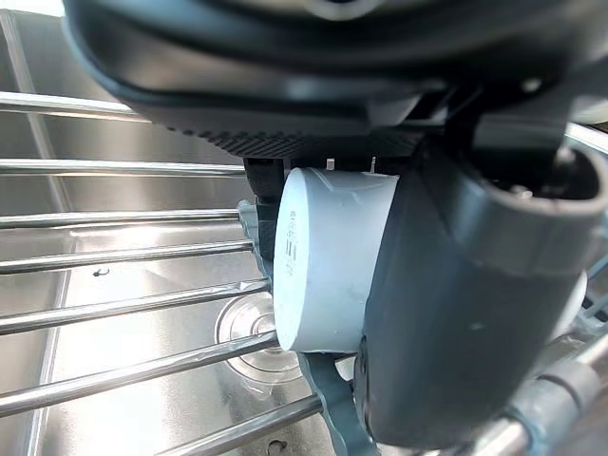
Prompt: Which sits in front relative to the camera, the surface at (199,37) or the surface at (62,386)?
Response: The surface at (199,37)

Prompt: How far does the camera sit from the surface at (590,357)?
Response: 65mm

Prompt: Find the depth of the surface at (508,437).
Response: 53mm

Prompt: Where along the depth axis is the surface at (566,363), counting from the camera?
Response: 60mm

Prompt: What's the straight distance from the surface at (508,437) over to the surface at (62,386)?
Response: 150mm

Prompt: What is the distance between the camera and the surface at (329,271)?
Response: 73mm

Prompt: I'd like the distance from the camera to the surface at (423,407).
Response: 56mm

